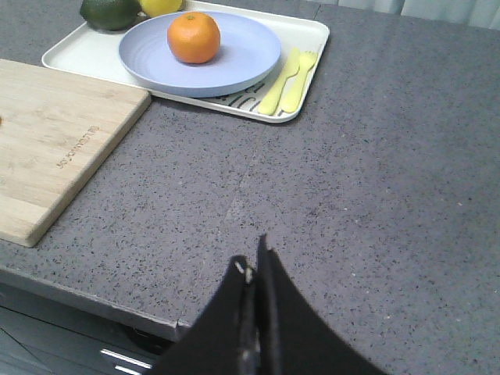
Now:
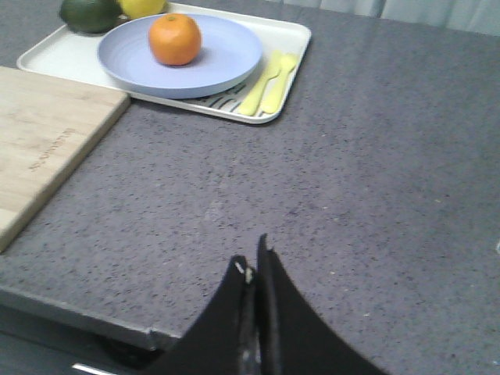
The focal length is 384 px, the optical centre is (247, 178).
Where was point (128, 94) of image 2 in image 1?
[149, 93]
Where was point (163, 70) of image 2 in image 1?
[183, 68]
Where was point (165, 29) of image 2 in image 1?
[184, 28]
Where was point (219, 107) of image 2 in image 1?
[238, 106]
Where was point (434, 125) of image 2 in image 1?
[456, 126]
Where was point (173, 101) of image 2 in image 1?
[193, 100]
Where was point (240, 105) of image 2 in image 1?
[259, 104]
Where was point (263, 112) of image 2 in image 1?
[283, 111]
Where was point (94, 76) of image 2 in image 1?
[115, 74]
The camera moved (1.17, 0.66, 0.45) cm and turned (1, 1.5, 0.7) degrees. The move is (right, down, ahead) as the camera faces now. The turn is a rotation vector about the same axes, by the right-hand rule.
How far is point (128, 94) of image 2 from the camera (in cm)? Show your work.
Same point in image 1: (149, 93)
Lens distortion: small
With the camera's turn undone = (149, 93) rotated by (-1, -1.5, -0.7) degrees = (138, 101)
Parallax in x = 138 − 128 = 10 px
Pixels from centre = 138 − 247 = -109 px
Depth = (focal length × move right − pixels from centre × move ahead) / parallax = (384 × 1.17 − (-109) × 0.45) / 10 = (449.28 − (-49.05)) / 10 = 498.33 / 10 = 49.8 cm
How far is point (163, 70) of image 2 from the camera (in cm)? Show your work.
Same point in image 1: (183, 68)
Lens distortion: small
With the camera's turn undone = (183, 68) rotated by (-1, -1.5, -0.7) degrees = (172, 76)
Parallax in x = 172 − 163 = 9 px, too small to triangulate
Depth by eye ≈ 54.2 cm
